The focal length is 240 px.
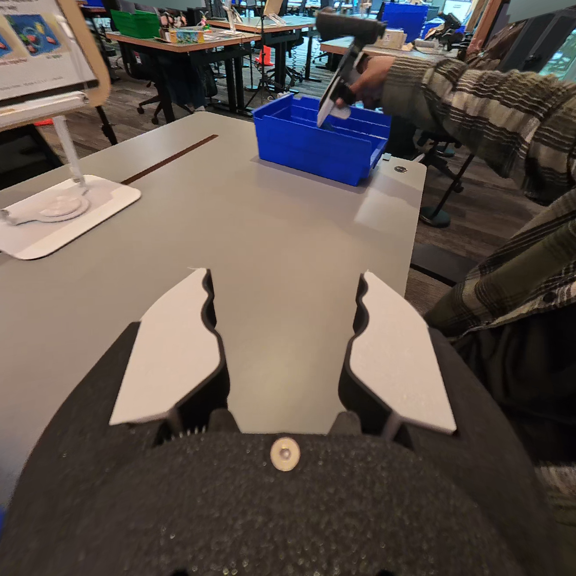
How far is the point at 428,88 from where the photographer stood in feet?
1.384

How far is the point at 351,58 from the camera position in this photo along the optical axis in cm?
46.1

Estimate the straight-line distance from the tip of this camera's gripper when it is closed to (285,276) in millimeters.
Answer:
232

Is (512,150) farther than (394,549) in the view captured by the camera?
Yes

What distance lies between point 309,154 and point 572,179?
0.443 metres

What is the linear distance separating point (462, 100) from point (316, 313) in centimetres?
43.0

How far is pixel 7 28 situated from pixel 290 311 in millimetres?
495

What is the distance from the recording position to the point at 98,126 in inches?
99.16

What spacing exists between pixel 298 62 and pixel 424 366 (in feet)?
19.777

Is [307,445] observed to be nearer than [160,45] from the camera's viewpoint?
Yes

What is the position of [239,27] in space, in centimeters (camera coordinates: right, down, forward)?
(-50.2, -269.4, 250.2)

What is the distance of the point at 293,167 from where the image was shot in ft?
1.988

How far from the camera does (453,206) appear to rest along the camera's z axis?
1966 millimetres

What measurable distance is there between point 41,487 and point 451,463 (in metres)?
0.083

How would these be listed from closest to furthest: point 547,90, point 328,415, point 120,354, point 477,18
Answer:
point 120,354
point 328,415
point 547,90
point 477,18

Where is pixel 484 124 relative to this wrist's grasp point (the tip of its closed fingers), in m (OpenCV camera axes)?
(0.321, -0.256, 0.249)

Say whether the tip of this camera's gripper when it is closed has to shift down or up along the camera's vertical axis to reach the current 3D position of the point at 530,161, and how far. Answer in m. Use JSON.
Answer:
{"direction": "up", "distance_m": 0.183}

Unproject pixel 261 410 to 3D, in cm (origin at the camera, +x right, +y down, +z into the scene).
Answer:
(-2.8, 12.8, 25.3)

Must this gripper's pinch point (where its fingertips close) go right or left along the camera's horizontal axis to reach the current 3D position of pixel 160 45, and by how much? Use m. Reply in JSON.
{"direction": "left", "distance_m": 0.945}

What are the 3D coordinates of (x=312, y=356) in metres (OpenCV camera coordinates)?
(0.030, 0.084, 0.294)

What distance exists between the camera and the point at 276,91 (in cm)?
364.9

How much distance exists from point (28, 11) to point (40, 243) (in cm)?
29.7

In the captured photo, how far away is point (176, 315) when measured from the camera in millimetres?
90

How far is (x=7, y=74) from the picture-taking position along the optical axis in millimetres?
304

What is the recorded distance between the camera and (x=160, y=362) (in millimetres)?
72

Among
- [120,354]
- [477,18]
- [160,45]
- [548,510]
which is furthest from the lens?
[477,18]

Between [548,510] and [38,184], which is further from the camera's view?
[38,184]
